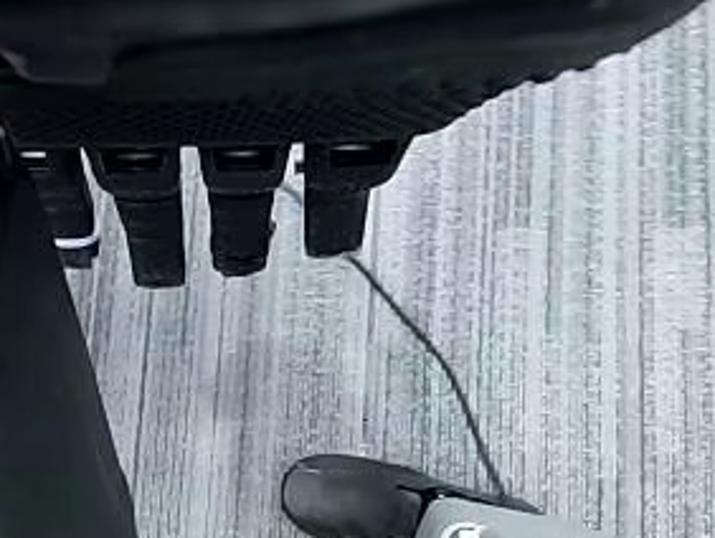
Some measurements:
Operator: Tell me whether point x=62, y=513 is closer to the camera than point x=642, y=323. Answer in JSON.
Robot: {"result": true}
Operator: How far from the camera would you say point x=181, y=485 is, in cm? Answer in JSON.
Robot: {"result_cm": 55.7}
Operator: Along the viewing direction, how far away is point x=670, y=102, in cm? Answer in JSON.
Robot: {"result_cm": 63.4}
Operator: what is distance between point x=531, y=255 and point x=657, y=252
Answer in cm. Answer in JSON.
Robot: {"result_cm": 8.2}
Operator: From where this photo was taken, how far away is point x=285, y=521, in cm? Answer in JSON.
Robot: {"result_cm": 55.5}
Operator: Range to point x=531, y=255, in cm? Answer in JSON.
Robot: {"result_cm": 60.6}
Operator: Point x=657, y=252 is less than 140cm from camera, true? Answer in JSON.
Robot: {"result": true}
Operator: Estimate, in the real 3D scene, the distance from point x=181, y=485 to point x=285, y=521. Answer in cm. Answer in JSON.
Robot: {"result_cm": 8.2}
